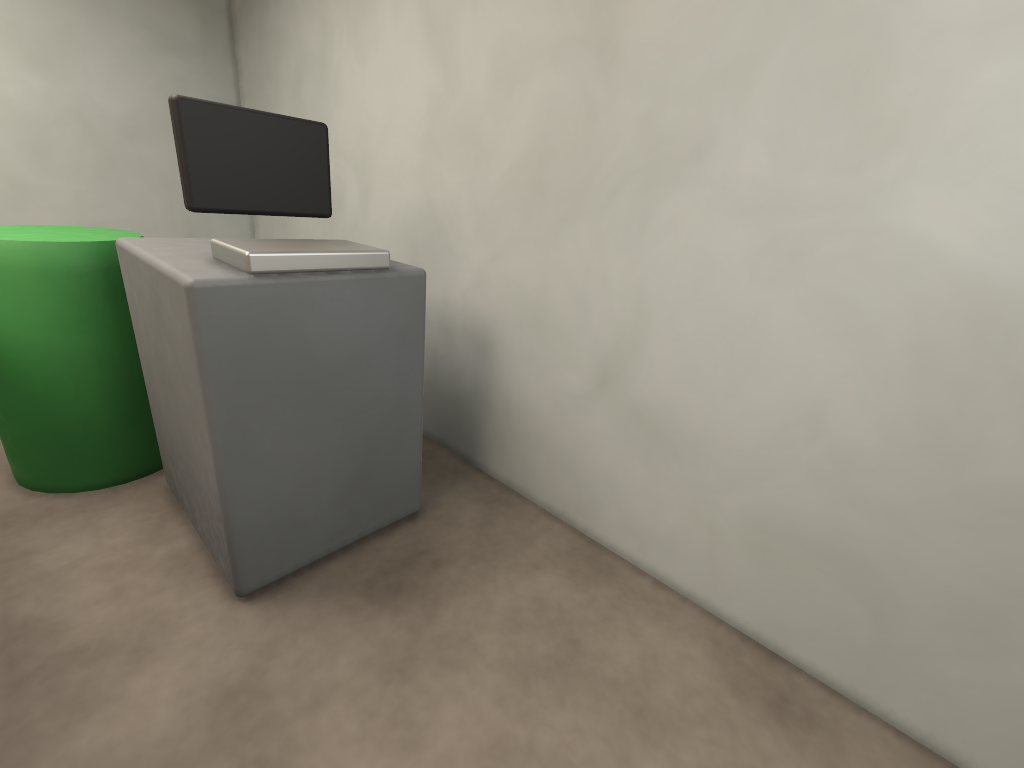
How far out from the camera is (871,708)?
3.620 feet

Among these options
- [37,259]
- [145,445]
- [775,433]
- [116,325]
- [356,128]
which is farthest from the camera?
[356,128]

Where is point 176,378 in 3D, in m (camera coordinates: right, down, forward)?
(-0.836, -0.014, 1.153)

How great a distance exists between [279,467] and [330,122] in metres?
1.744

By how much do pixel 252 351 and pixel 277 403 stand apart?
147 millimetres

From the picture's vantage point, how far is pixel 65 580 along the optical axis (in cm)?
123.9

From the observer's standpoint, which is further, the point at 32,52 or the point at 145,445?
the point at 32,52

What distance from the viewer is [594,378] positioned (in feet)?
4.743

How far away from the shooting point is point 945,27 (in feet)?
2.610

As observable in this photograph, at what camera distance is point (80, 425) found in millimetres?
1499

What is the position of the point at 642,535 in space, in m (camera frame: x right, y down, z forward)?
(0.409, 0.474, 1.448)

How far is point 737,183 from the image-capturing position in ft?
3.483

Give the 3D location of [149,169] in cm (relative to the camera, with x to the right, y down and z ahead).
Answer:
(-200.4, -118.6, 255.6)

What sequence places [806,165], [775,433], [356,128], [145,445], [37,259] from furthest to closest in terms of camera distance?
[356,128], [145,445], [37,259], [775,433], [806,165]

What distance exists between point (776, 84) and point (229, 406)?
54.31 inches

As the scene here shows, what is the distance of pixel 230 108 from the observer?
1.149 meters

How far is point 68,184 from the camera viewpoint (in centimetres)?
234.8

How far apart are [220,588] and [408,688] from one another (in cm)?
61.1

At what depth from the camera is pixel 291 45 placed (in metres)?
2.241

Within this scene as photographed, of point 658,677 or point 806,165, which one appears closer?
point 806,165

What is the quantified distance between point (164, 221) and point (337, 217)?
1.217 meters

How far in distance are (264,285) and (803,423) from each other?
1263mm

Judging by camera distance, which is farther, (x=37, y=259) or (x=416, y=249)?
(x=416, y=249)
